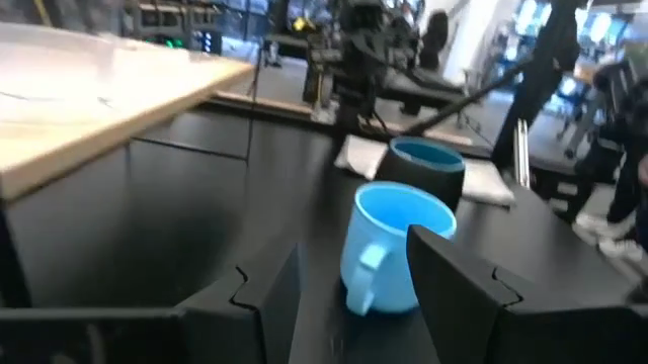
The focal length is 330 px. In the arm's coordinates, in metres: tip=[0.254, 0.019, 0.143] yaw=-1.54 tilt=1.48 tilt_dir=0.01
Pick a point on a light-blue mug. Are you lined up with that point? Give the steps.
Light-blue mug: pixel (390, 248)
Spot straight below the gripper: below the image
Offset right in the image ≈ 0.054 m
Offset up in the image ≈ 0.116 m
Image right, in the arm's axes = (cos(yaw), sin(yaw)) = (cos(-1.54), sin(-1.54)) = (0.031, -1.000)
Image up, in the arm's axes = (-sin(yaw), cos(yaw)) = (1.000, 0.031)
Move = offset right * image right + offset up * image up = 0.054 * (0.031, -1.000) + 0.116 * (1.000, 0.031) = (0.118, -0.050) m
New position = tip + move = (0.254, 0.019) + (0.118, -0.050) = (0.372, -0.031) m
Length of the move = sqrt(0.118^2 + (-0.050)^2) = 0.128 m
Lined up (within 0.02 m)? 0.128 >= 0.02, so no
